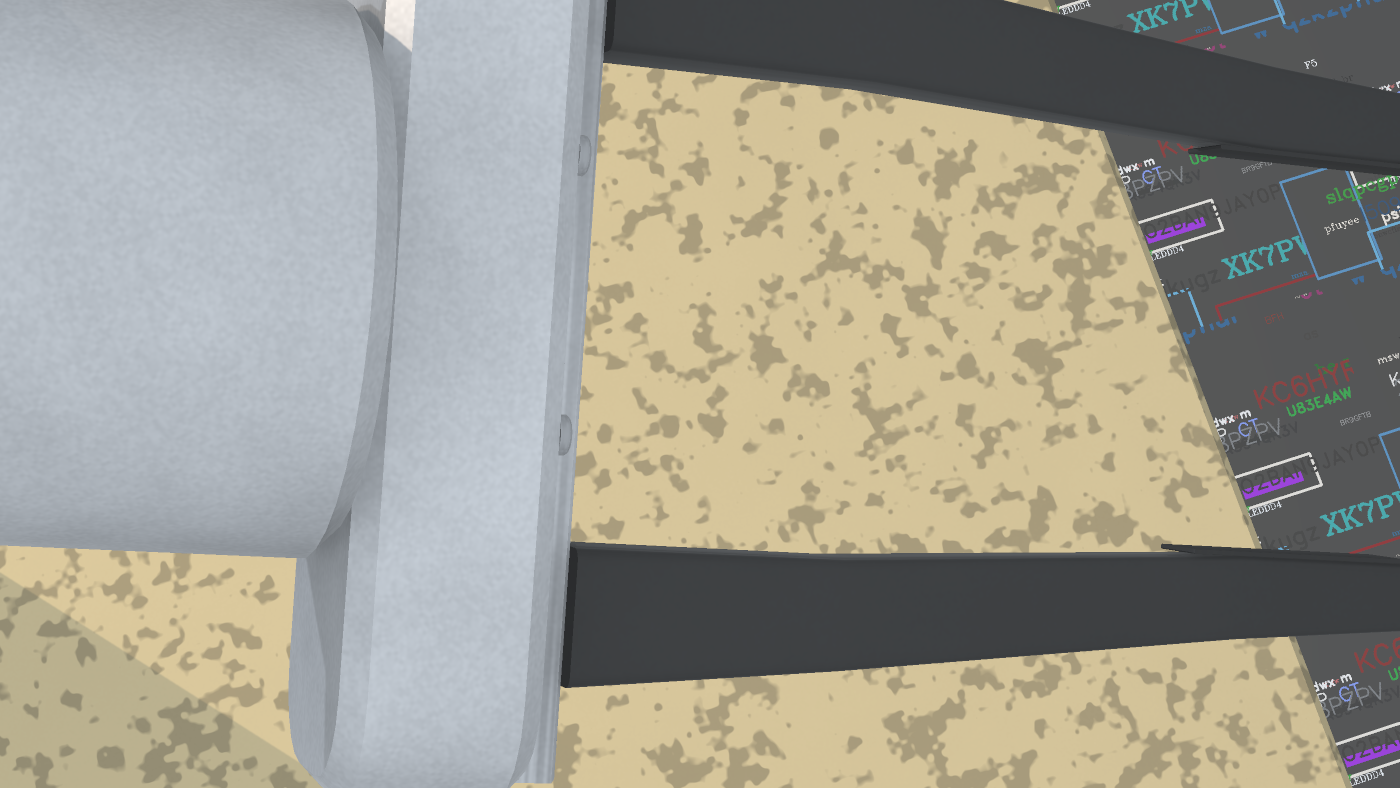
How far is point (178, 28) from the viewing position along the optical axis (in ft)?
0.933

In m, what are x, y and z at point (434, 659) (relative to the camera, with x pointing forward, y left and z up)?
(0.299, 0.031, -0.031)

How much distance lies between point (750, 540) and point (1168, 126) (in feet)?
0.842

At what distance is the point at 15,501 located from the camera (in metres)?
0.282

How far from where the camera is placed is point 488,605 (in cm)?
30.1

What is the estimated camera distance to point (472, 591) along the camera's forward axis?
30.0 centimetres

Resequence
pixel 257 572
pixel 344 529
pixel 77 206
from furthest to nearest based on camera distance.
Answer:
pixel 257 572 → pixel 344 529 → pixel 77 206

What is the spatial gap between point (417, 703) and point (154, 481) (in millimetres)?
41

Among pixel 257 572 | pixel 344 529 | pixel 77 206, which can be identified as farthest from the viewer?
pixel 257 572

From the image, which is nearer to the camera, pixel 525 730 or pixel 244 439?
pixel 244 439

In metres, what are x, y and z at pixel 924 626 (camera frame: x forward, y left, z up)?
(0.335, -0.030, -0.031)

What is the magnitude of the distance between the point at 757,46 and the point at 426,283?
2.23 inches

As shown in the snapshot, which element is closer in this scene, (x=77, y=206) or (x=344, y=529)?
(x=77, y=206)

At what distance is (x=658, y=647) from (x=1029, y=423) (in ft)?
0.938

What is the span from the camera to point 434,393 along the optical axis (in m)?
0.298

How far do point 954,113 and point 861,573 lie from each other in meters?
0.297

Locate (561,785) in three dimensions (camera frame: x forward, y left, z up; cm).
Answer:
(57.4, 3.1, -8.8)

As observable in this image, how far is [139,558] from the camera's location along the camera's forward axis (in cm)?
58.5

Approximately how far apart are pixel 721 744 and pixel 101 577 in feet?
0.484

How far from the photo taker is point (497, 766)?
0.999 feet

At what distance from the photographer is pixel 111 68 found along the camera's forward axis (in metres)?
0.277

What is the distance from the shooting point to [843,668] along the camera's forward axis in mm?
331
